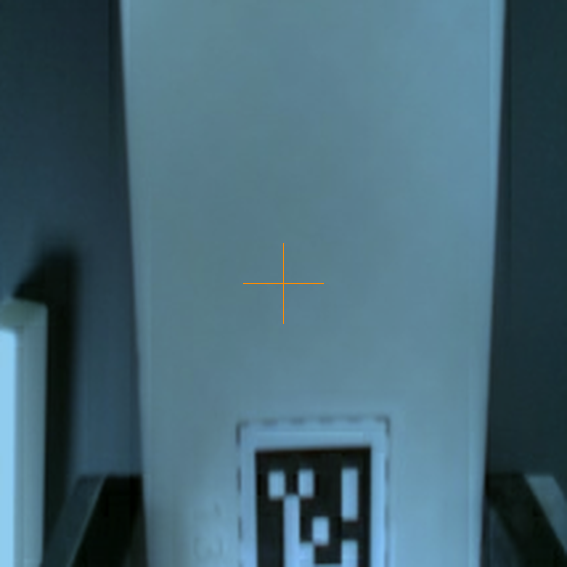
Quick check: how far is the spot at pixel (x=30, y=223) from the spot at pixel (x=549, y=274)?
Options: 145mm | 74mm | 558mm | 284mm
284mm

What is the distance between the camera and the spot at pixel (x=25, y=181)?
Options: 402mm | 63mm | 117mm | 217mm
217mm

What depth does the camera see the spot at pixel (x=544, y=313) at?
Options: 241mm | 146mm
241mm

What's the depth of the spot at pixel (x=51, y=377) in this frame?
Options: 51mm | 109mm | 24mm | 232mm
232mm

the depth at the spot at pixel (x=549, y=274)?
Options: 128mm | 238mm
238mm

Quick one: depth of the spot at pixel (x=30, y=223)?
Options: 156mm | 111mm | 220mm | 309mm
220mm

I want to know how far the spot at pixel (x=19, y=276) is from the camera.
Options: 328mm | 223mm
223mm

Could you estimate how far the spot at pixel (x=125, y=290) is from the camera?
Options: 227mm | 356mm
227mm

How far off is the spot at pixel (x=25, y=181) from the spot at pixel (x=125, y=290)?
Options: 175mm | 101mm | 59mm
59mm

